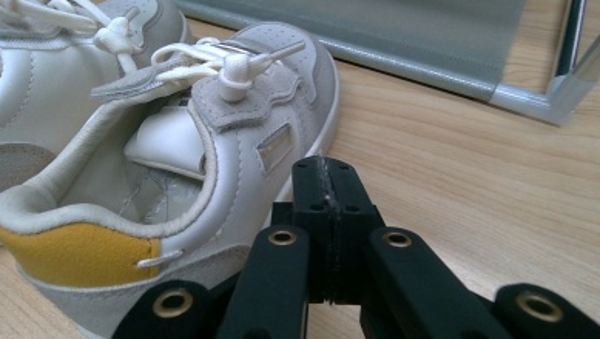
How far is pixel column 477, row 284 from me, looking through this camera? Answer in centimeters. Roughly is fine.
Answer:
12 centimeters
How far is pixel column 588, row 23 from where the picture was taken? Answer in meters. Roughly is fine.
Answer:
0.22 meters
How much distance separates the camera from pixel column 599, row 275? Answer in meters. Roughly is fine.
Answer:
0.13 meters
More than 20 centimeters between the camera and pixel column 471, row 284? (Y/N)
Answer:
N
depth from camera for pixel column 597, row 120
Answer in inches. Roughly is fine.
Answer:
7 inches
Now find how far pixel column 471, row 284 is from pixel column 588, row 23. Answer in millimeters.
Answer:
205 millimeters
